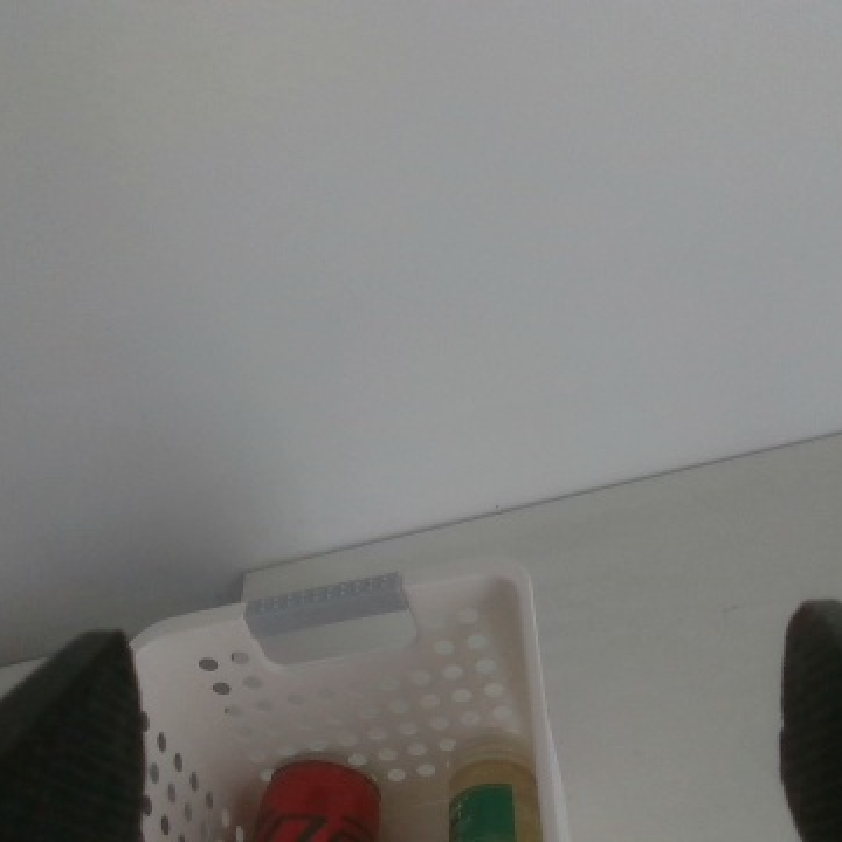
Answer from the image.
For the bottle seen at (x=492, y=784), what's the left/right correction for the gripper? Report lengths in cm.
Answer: 2.0 cm to the right
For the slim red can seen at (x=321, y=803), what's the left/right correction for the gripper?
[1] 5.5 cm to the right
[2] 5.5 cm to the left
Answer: [2]
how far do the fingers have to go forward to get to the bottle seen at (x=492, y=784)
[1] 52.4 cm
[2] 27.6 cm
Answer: [2]
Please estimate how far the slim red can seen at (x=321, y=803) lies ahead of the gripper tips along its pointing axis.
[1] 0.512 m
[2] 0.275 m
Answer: [2]
